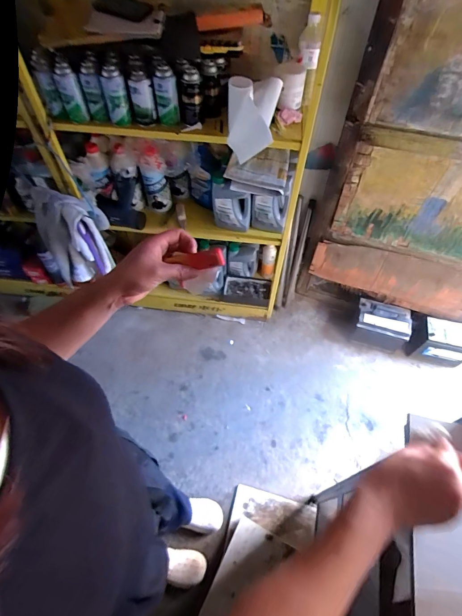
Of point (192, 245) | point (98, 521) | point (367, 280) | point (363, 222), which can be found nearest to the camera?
point (98, 521)

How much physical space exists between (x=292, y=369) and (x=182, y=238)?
1.279 metres

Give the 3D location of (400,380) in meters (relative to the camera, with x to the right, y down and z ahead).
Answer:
(0.812, 0.348, 1.604)

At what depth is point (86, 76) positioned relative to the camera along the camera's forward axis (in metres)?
0.902

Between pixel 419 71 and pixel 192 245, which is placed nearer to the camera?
pixel 192 245

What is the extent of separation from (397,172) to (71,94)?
1.081 m

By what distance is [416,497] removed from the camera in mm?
334

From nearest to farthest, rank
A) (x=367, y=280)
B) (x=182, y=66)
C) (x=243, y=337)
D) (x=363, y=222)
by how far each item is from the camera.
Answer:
(x=182, y=66) < (x=363, y=222) < (x=367, y=280) < (x=243, y=337)

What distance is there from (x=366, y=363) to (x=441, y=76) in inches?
45.42

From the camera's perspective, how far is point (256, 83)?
99.6 centimetres

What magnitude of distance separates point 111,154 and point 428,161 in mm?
1108

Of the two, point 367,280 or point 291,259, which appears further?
point 291,259

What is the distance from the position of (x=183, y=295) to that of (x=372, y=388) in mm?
1025

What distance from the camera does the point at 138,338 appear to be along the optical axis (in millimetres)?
1736

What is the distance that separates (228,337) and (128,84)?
1167mm

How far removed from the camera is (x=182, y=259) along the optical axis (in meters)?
0.478

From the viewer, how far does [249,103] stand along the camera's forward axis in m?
0.893

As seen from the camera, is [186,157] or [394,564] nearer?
[394,564]

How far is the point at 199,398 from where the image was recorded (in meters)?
1.576

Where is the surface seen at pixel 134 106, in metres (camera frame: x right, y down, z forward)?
(-0.278, -0.583, 0.967)

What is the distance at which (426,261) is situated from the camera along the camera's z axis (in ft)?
4.650

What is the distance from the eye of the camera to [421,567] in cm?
35.9

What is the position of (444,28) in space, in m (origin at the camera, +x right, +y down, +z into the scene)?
(0.551, -0.721, 0.864)
